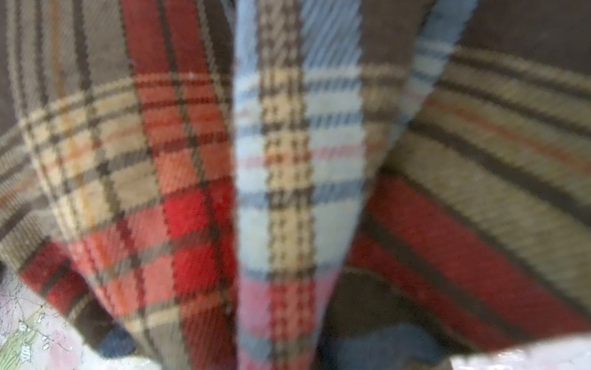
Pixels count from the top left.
1. Let me know the depth of the spot at pixel (43, 64). I need it in cm. No need to be exact. Just the number.
5
2. Guess how far the spot at pixel (580, 58) is from the lens. I need it in cm. No need to be exact. Just the number.
5
3. Say the depth of the spot at pixel (70, 184). I need it in cm. No need to be exact. Just the number.
5
